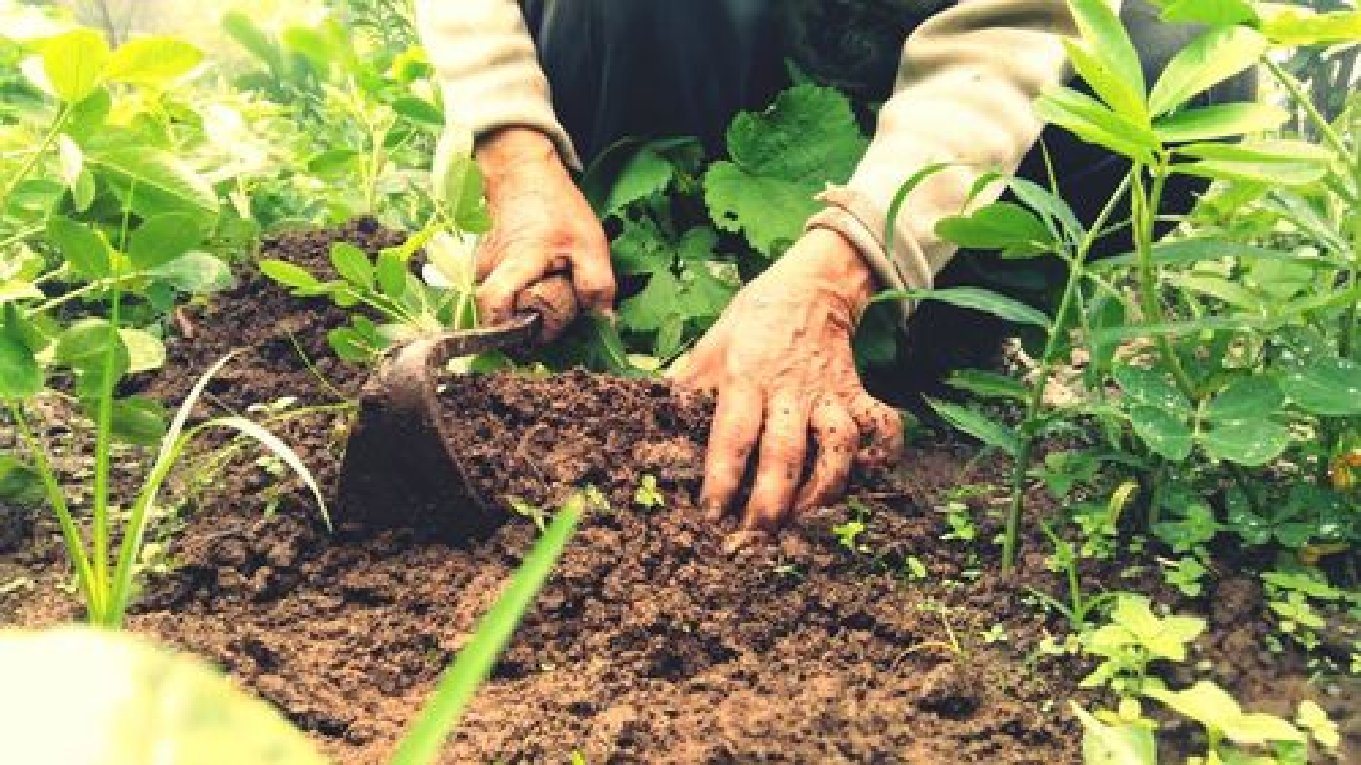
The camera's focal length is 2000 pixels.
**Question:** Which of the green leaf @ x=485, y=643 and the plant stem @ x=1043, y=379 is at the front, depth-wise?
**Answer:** The green leaf

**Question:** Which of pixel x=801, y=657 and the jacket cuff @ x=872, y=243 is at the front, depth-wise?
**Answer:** Pixel x=801, y=657

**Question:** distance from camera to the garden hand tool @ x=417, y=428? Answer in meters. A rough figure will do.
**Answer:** 1.15m

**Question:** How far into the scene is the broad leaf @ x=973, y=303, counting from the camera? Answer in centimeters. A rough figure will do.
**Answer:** 113cm

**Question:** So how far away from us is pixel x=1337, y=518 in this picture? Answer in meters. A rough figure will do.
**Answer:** 1.07m

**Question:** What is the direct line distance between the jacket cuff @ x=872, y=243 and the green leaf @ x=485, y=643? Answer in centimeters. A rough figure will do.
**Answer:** 69cm

